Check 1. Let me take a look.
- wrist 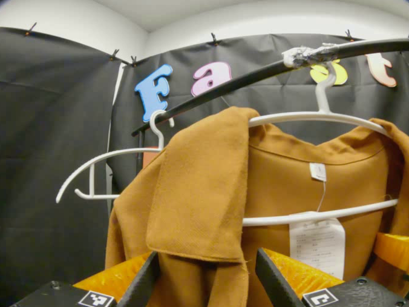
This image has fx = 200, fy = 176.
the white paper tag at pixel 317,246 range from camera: 12.9 centimeters.
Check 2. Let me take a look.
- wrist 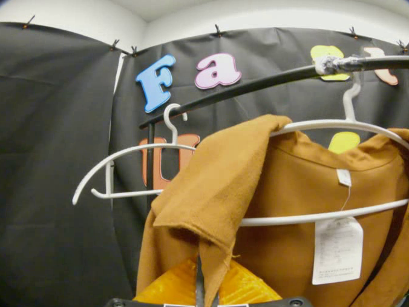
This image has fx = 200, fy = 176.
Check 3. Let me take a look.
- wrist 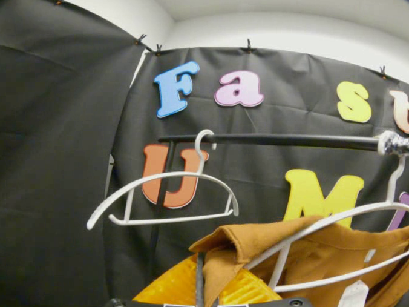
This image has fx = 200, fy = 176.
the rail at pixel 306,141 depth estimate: 22.0 centimeters.
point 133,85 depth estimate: 97.4 centimeters.
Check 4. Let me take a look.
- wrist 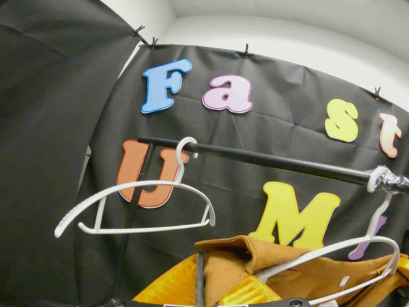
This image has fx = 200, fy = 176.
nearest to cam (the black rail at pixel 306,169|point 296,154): The black rail at pixel 306,169.
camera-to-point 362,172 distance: 15.8 centimeters.
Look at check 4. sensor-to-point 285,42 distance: 130.1 centimeters.
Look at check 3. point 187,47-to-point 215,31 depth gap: 43.4 centimeters.
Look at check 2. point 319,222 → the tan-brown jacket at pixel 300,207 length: 3.1 centimeters.
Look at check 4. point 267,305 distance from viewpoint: 5.4 centimeters.
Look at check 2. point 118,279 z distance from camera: 78.6 centimeters.
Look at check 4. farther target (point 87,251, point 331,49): Point 331,49.
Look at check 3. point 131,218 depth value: 86.1 centimeters.
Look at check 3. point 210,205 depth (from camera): 77.9 centimeters.
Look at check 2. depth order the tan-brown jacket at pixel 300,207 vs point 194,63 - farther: Point 194,63.
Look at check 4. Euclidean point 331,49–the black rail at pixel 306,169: 181.0 centimeters.
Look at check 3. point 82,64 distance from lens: 67.9 centimeters.
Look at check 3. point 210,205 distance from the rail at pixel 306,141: 62.6 centimeters.
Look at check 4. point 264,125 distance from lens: 78.4 centimeters.
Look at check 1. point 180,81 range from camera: 94.2 centimeters.
